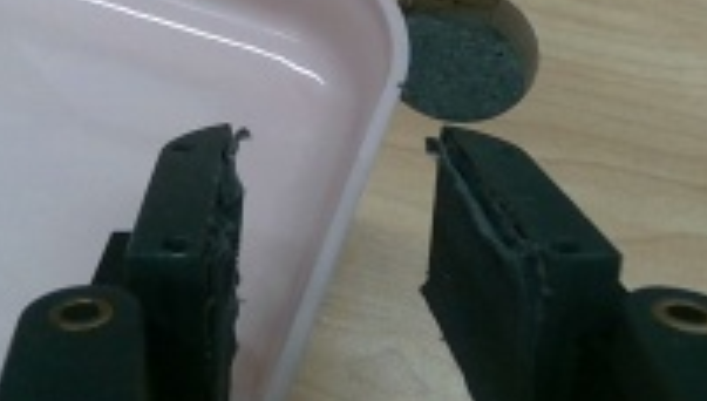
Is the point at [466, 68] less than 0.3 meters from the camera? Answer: yep
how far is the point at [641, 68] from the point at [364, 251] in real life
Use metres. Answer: 0.103 meters
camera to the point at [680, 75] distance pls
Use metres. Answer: 0.239 meters
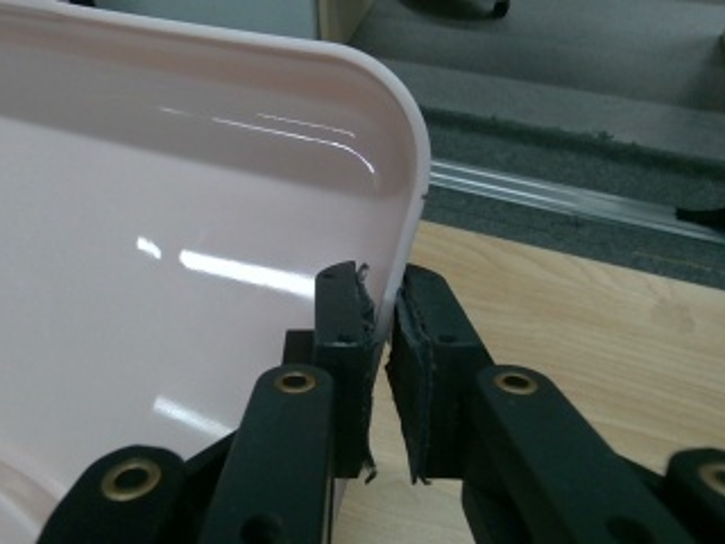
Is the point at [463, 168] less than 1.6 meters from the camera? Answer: yep
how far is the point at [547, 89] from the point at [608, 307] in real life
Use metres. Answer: 1.270 meters
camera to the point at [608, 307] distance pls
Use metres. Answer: 0.318 meters
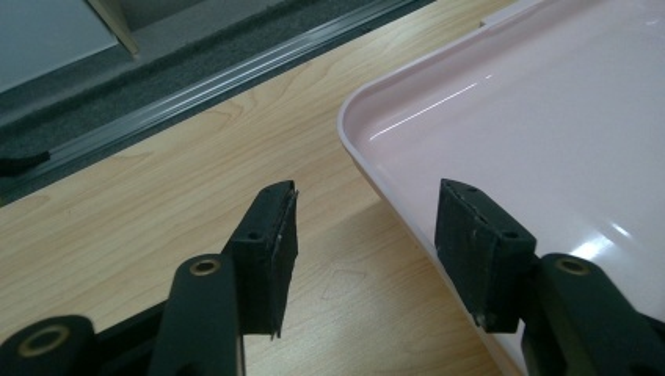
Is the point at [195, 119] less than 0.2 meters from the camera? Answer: nope
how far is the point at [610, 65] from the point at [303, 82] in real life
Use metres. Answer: 0.210 meters
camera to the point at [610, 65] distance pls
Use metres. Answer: 0.177 meters
